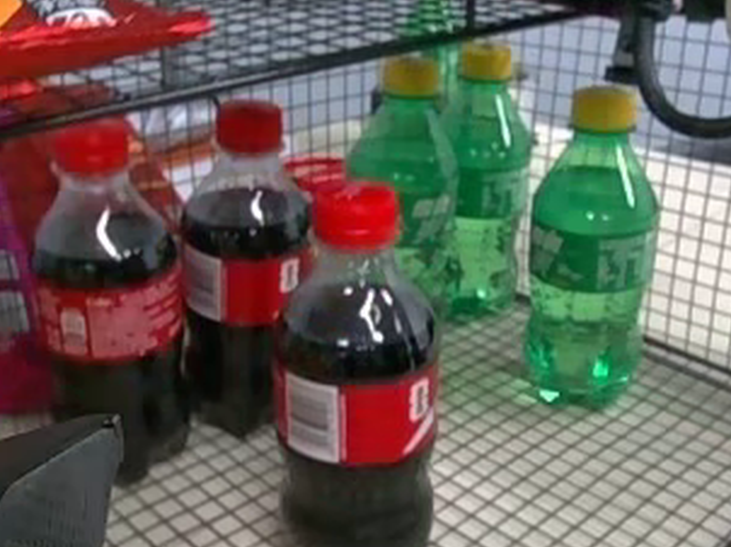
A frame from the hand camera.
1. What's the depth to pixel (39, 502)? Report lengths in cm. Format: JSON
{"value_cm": 7.9}
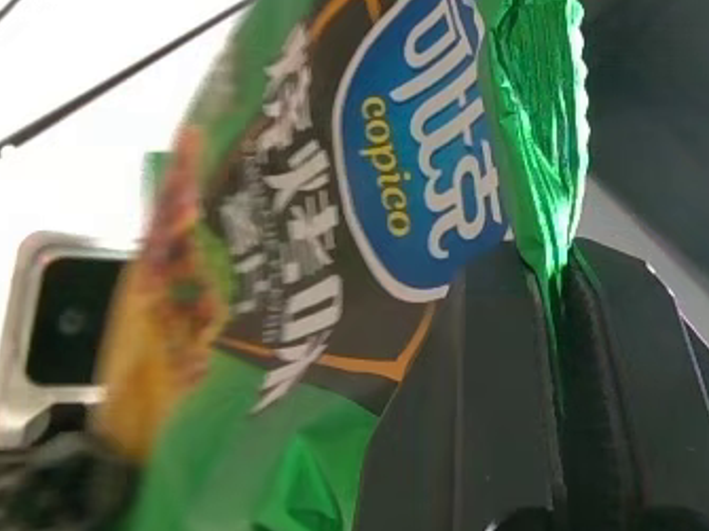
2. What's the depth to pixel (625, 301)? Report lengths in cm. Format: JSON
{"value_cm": 7.7}
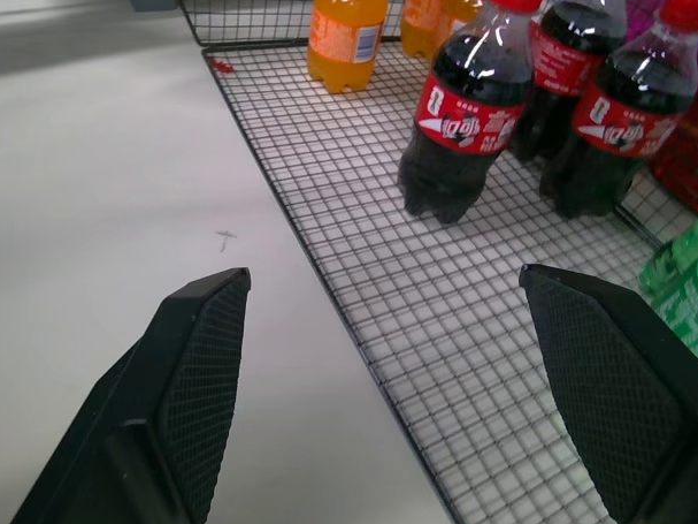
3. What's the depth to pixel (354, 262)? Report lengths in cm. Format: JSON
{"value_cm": 28.8}
